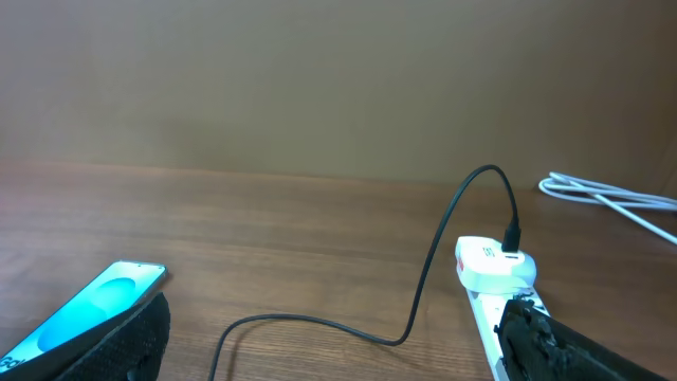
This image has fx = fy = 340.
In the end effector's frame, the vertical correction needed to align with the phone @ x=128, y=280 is 6.6 in down.
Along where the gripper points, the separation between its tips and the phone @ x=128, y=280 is 8.5 in.
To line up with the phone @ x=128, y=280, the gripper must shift left.
